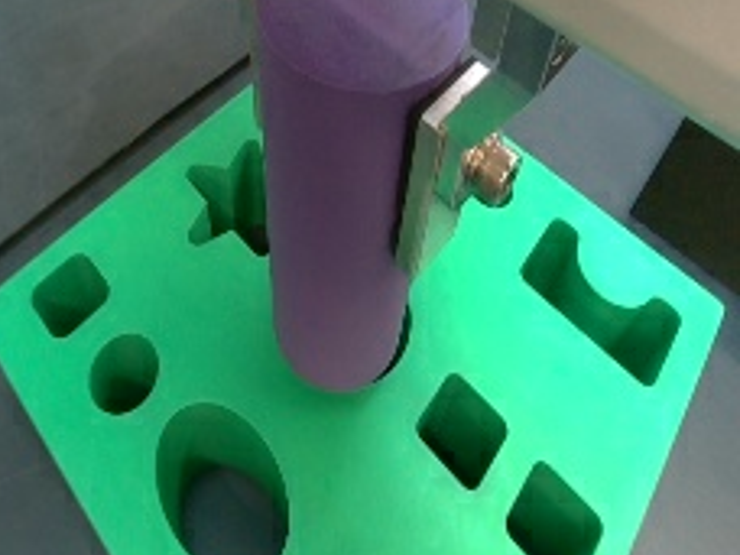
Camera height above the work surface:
23cm
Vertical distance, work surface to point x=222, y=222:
2cm
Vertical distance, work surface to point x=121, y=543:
5cm
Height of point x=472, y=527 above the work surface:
5cm
